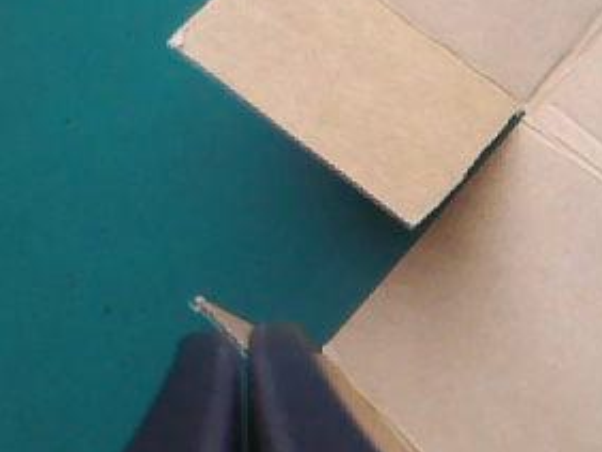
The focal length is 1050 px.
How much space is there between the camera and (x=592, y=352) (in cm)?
31.3

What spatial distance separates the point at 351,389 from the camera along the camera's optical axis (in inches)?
13.54

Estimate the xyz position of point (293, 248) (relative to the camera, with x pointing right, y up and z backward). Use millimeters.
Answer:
(-3, -8, -370)

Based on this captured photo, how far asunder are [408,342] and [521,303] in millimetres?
38

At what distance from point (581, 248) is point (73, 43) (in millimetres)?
225

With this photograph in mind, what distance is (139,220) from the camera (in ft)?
1.309

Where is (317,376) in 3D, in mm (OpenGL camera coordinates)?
(1, -14, -104)

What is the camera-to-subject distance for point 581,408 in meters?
0.313

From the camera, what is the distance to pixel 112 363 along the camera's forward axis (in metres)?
0.392

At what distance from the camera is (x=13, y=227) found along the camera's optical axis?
0.424 metres

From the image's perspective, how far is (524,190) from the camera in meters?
0.326

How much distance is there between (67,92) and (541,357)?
0.715 ft

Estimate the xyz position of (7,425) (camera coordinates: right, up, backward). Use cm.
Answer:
(-11.2, -7.6, -40.6)

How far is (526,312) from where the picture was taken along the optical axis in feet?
1.062

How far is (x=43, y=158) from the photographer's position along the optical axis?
425 mm
